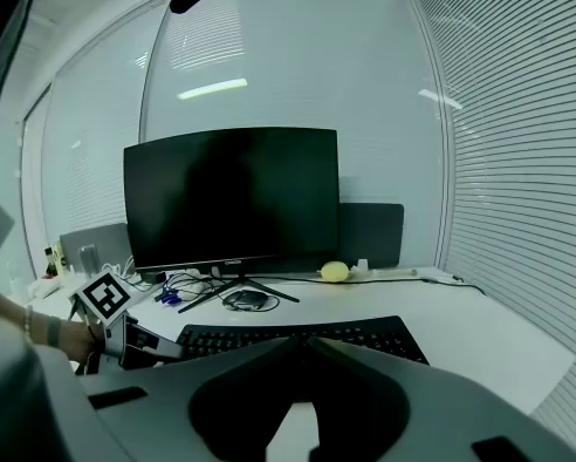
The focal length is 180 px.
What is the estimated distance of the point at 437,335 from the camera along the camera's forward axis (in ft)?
0.83

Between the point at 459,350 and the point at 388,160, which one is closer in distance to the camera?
the point at 459,350

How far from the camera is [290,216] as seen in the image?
48.2 cm

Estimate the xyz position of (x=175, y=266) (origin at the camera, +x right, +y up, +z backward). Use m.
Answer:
(-0.318, -0.092, -0.453)

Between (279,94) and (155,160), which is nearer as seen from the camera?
(155,160)

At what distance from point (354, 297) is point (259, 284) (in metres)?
0.29

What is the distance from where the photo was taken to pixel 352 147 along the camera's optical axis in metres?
0.59

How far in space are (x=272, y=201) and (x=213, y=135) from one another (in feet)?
0.77

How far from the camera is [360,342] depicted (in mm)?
248

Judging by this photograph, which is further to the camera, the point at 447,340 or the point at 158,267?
the point at 158,267

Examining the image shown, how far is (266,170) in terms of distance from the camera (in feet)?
1.52

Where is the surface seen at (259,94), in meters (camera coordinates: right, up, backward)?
(-0.112, 0.500, -0.580)

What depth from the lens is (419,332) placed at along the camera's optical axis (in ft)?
0.90

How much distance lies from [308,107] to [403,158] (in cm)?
39.4

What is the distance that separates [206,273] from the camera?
628mm

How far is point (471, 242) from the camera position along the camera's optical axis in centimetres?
44.5

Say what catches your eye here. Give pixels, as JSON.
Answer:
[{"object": "keyboard", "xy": [307, 335]}]

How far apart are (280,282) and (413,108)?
836 mm
